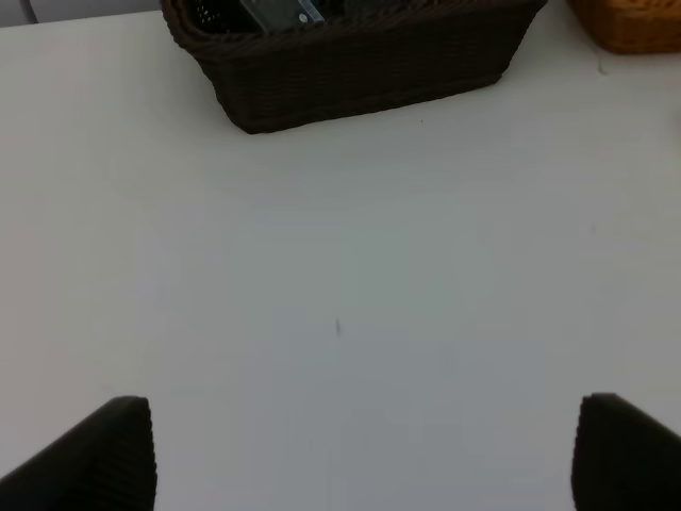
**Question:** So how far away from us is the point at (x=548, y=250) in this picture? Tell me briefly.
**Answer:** Maybe 474 mm.

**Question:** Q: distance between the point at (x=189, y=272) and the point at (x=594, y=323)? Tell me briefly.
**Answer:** It's about 281 mm.

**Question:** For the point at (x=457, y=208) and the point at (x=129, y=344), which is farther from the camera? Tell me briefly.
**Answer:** The point at (x=457, y=208) is deeper.

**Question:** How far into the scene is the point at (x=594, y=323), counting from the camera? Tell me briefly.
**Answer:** It's 438 mm away.

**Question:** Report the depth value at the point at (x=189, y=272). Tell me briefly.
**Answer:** Its depth is about 460 mm.

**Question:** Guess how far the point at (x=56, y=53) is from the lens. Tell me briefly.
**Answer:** About 601 mm from the camera.

